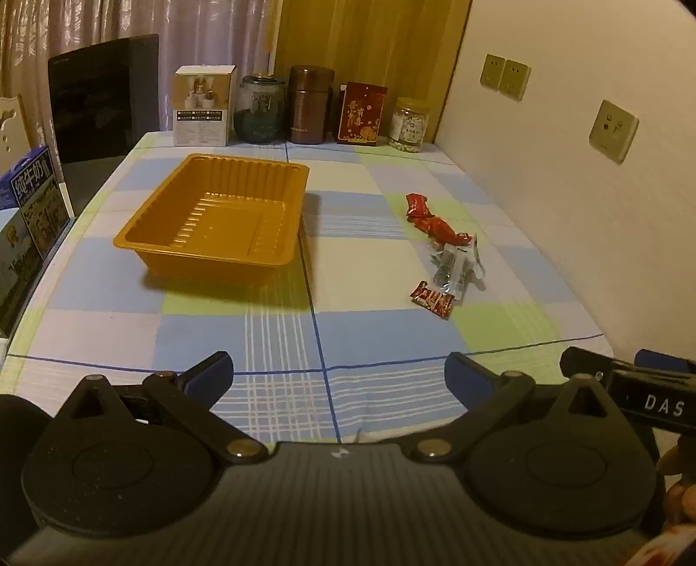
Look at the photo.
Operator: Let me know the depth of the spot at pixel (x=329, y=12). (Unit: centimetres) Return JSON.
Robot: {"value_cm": 61.4}
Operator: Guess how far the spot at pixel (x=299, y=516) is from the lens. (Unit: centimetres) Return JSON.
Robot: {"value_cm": 4.1}
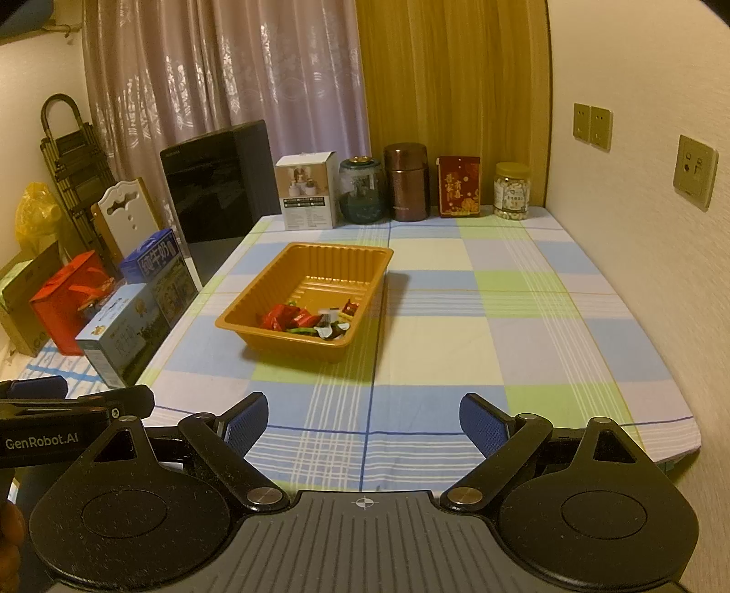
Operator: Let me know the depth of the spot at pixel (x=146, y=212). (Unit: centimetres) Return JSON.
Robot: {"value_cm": 140.0}
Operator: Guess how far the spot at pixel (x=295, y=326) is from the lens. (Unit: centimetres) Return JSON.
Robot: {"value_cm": 52.0}
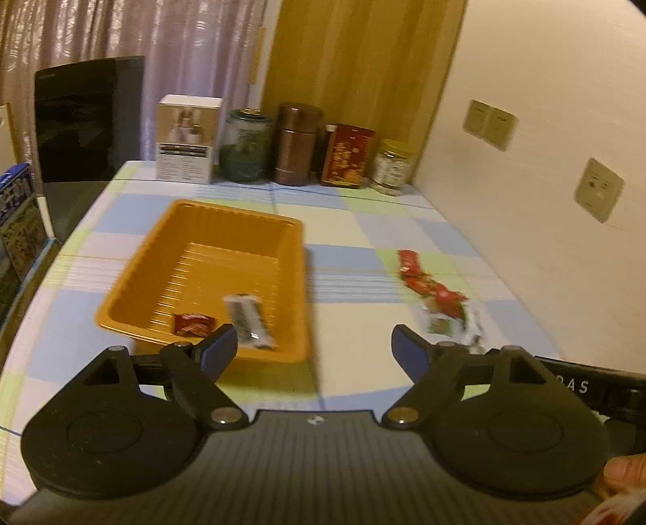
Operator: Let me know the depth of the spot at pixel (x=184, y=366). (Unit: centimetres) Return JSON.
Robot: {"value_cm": 8.1}
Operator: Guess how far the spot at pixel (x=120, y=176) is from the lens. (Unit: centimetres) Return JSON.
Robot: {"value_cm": 59.4}
